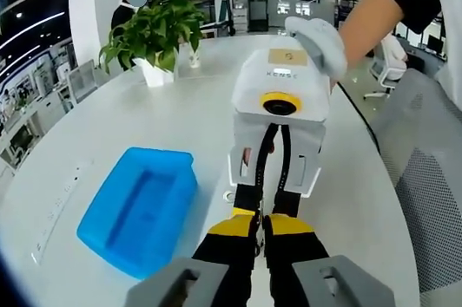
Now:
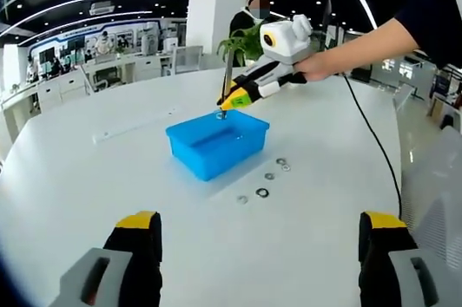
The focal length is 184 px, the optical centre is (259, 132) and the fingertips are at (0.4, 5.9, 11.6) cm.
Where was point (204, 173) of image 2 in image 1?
[144, 275]
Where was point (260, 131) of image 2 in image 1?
[184, 169]
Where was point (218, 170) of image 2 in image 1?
[161, 262]
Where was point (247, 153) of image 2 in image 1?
[183, 210]
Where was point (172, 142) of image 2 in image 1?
[90, 245]
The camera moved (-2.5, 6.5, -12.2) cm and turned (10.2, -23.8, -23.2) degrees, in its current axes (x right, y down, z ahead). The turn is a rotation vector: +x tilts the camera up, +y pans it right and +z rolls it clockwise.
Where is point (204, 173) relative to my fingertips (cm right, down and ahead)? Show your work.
Same point in image 1: (144, 275)
Lens distortion: too large to triangulate
Depth by eye ≈ 25.9 cm
Right of the camera ≈ -8.1 cm
Down from the camera ≈ 5.9 cm
Offset = (right, down, depth) − fingertips = (-8.1, 5.9, 25.9) − (0.4, 5.9, 11.6) = (-8.5, 0.0, 14.3) cm
Between the fingers? no
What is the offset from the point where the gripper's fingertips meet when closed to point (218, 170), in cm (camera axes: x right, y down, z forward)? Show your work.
Same point in image 1: (161, 262)
Lens distortion: too large to triangulate
Depth by eye ≈ 28.4 cm
Right of the camera ≈ -6.5 cm
Down from the camera ≈ 6.0 cm
Offset = (right, down, depth) − fingertips = (-6.5, 6.0, 28.4) − (0.4, 5.9, 11.6) = (-6.9, 0.1, 16.8) cm
Between the fingers? no
